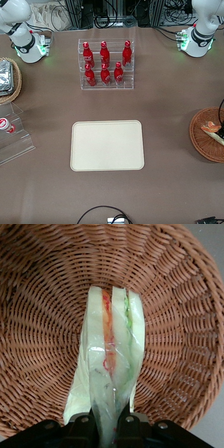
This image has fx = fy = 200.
please estimate depth for the sandwich at pixel (121, 343)
16.2 cm
Of the point at (201, 242) and the point at (12, 365), which lies nearer to the camera?
the point at (201, 242)
how far is it the point at (12, 365) to the sandwich at pixel (121, 343)
17.0 cm
